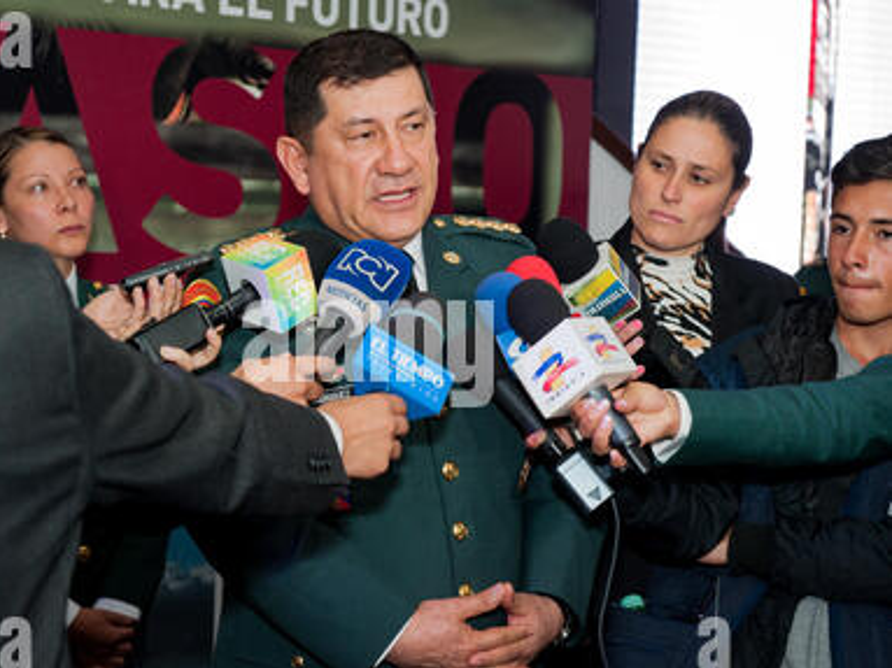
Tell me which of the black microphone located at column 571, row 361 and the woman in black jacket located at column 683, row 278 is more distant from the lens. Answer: My answer is the woman in black jacket.
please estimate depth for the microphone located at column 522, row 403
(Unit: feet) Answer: 5.1 ft.
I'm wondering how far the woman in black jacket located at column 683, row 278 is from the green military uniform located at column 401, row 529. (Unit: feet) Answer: It's about 3.0 ft.
